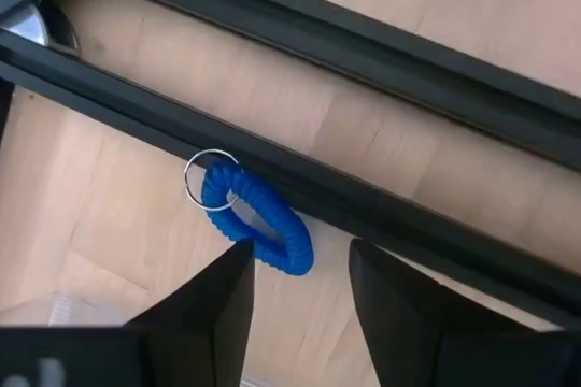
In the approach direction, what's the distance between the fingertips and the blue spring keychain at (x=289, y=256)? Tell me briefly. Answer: Approx. 3.0 centimeters.
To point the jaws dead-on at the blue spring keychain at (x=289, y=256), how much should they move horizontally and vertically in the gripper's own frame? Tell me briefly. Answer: The move is 0.5 centimeters left and 1.9 centimeters down.
